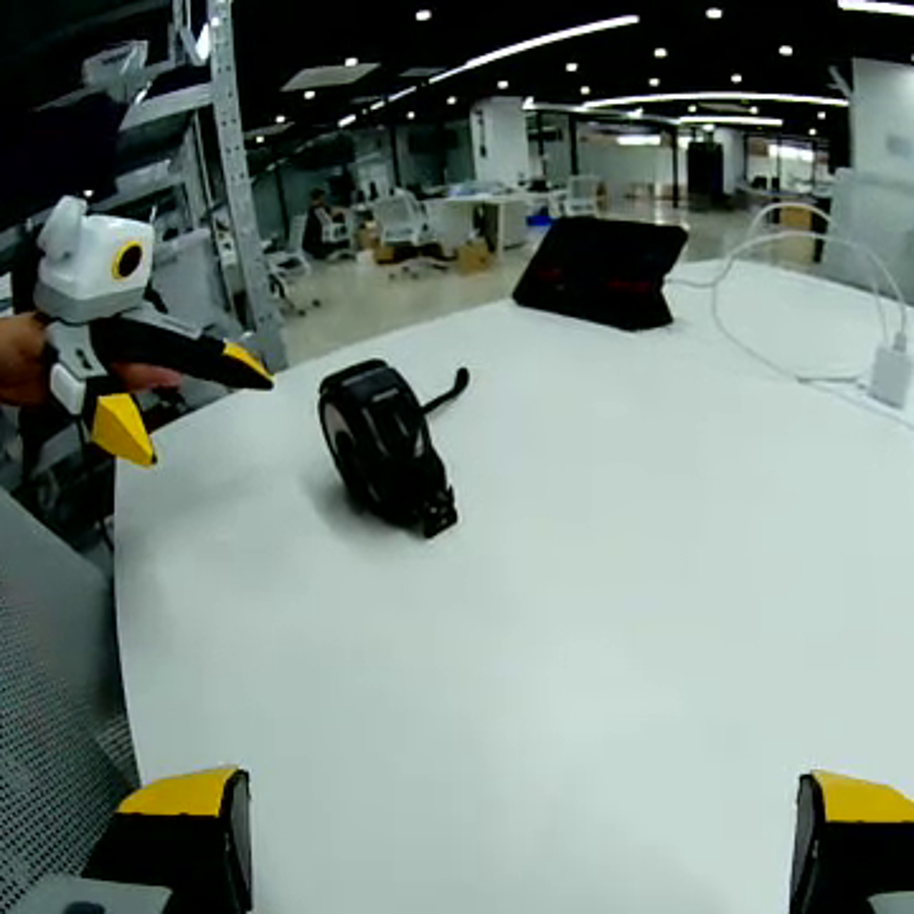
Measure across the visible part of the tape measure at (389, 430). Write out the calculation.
Real size ≈ 8.6 cm
Opposite edges: (381, 517), (395, 371)
Apparent size = √((395 - 381)² + (517 - 371)²) = 147 px
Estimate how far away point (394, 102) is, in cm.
460.1
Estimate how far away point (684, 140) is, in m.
4.814
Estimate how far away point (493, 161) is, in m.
4.909
